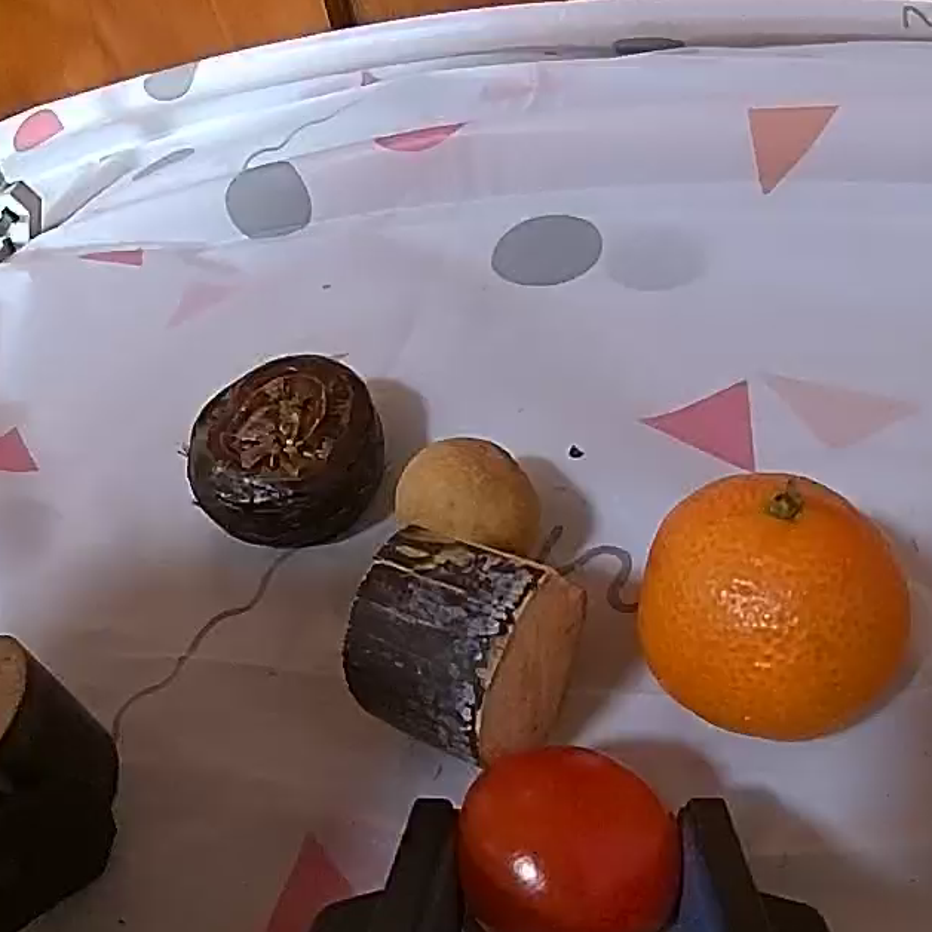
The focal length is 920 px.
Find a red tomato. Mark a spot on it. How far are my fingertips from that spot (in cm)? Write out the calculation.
Where the fingertips would meet: at (571, 833), depth ≈ 12.9 cm
Red tomato: at (569, 854), depth ≈ 10.4 cm
Forward = object depth − fingertip depth = 10.4 − 12.9 = -2.5 cm
Right of the fingertips ≈ 0.0 cm
Down from the fingertips ≈ -0.4 cm
Straight-line distance = √(forward² + right² + down²) = √((-2.5)² + 0.0² + (-0.4)²) = 2.5 cm
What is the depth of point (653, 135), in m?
0.238
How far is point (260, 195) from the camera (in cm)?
26.4
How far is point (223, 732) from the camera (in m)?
0.145
